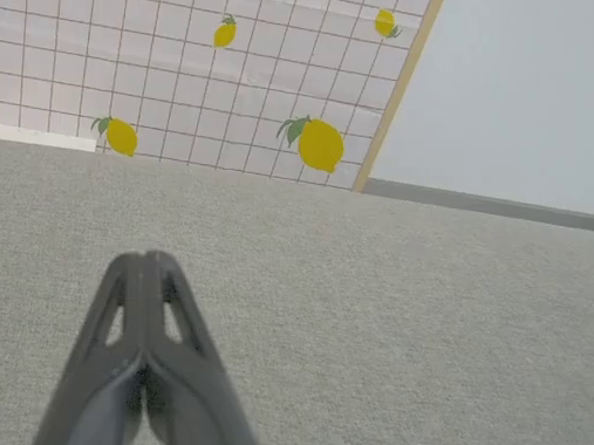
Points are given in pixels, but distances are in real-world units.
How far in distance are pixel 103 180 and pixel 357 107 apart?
65.5cm

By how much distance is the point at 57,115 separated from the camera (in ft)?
2.849

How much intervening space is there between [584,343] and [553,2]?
3.079 feet

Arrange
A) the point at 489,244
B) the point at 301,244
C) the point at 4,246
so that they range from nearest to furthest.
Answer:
the point at 4,246 < the point at 301,244 < the point at 489,244

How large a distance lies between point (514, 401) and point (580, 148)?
1148 mm

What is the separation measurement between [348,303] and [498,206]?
1097 millimetres

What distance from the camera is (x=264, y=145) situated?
3.218 ft

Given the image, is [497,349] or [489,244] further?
[489,244]

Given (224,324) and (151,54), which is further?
(151,54)

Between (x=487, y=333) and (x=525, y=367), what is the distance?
2.6cm

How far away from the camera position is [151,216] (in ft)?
1.181

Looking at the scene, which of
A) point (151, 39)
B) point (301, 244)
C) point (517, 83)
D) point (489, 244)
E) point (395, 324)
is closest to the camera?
point (395, 324)

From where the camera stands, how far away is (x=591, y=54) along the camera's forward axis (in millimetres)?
1235

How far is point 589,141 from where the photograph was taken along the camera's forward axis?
1.344 metres

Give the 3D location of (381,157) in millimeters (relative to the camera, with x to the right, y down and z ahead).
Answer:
(161, -132, 1251)

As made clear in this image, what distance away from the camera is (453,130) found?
1.258 metres

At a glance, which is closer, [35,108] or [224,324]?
[224,324]

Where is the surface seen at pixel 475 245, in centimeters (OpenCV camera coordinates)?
(12.5, 1.7, 47.0)

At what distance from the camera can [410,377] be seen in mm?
305

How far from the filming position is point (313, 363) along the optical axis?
28.8cm

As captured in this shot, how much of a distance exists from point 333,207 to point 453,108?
843 mm

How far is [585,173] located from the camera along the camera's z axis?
4.556 ft

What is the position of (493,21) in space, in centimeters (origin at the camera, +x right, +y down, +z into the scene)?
(33.7, -35.9, 115.3)
